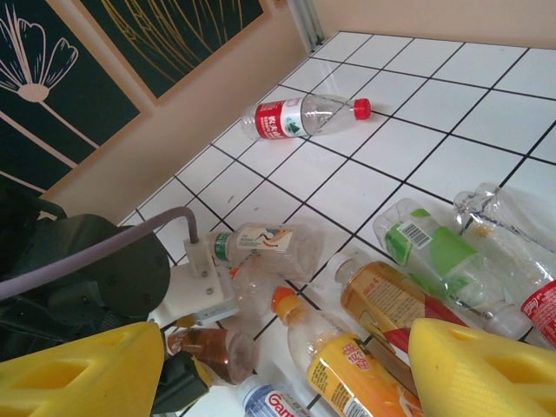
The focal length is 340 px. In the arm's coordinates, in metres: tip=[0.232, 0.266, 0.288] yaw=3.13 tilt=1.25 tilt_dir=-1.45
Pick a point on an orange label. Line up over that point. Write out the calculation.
Orange label: pixel (346, 375)
Spot straight below the gripper: below the image
Offset right in the image ≈ -0.032 m
Offset up in the image ≈ 0.057 m
Image right, in the arm's axes = (cos(yaw), sin(yaw)) = (cos(3.13), sin(3.13)) = (-1.000, 0.012)
Image up, in the arm's axes = (-sin(yaw), cos(yaw)) = (-0.012, -1.000)
Move = offset right × image right + offset up × image up = -0.032 × (-1.000, 0.012) + 0.057 × (-0.012, -1.000) = (0.031, -0.057) m
Target = tip + move = (0.232, 0.266) + (0.031, -0.057) = (0.263, 0.209) m
Length of the move = √(0.031² + (-0.057)²) = 0.065 m
Already lined up (within 0.02 m)? 0.065 ≥ 0.02, so no
